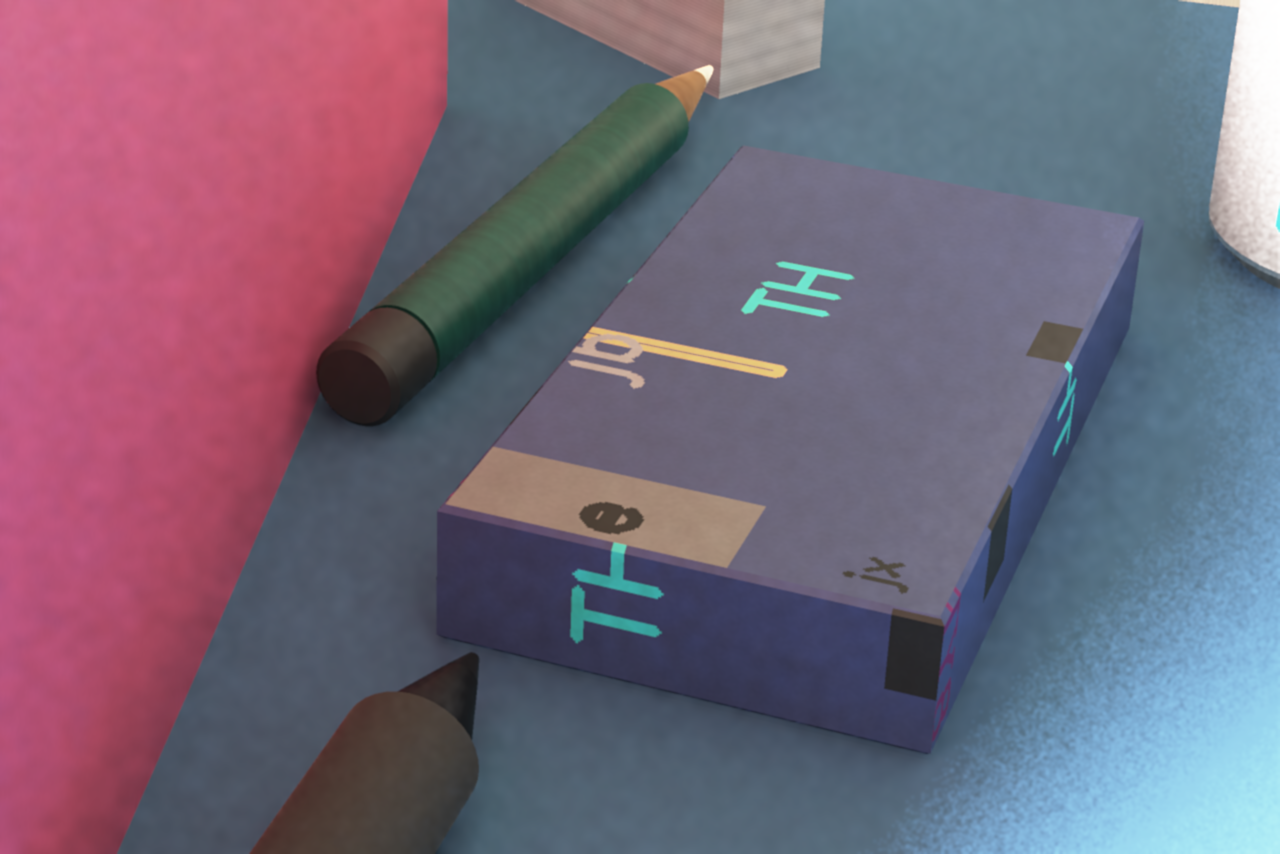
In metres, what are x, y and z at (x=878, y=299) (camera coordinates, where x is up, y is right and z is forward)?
(0.019, 0.035, 0.416)

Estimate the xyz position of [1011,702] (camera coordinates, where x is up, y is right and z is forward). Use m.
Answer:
(-0.035, 0.048, 0.364)

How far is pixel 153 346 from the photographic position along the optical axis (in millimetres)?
326

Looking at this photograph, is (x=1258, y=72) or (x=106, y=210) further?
(x=1258, y=72)

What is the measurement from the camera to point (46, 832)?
30.0 cm

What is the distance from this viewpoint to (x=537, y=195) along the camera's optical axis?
45.8 cm

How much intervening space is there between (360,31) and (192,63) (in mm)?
103

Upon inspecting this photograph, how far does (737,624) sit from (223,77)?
93 millimetres

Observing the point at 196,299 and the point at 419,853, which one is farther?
the point at 196,299

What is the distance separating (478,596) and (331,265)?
0.267 feet

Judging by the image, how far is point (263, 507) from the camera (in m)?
0.394

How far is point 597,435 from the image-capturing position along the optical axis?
0.378 meters

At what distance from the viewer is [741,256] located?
1.399 feet

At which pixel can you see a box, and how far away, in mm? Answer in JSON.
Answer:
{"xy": [798, 447], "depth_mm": 377}

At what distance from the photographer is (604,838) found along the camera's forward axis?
336 mm

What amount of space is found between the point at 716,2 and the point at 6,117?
272mm

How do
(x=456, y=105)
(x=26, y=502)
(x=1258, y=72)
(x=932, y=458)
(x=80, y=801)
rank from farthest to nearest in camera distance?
1. (x=456, y=105)
2. (x=1258, y=72)
3. (x=932, y=458)
4. (x=80, y=801)
5. (x=26, y=502)

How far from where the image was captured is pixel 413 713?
0.327 metres
